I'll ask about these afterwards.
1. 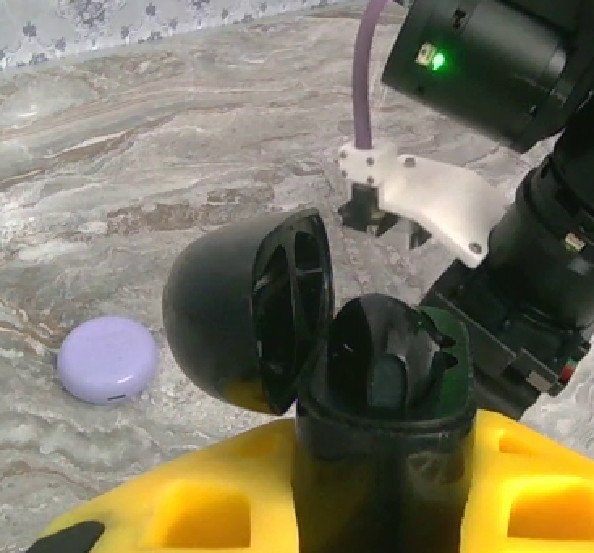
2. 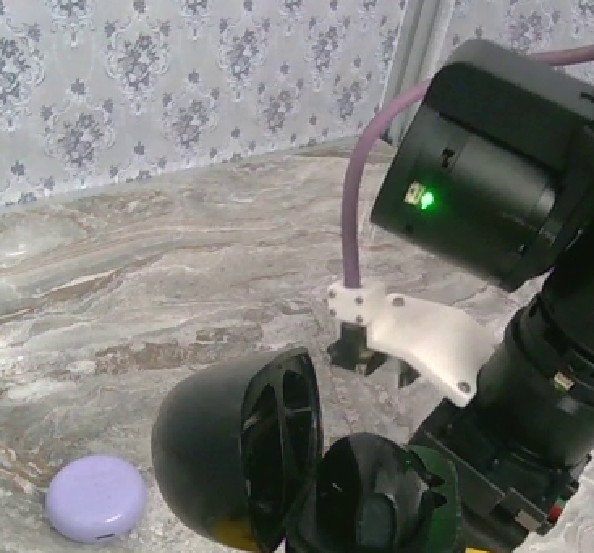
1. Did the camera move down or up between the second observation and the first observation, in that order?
down
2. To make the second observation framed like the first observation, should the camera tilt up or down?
down
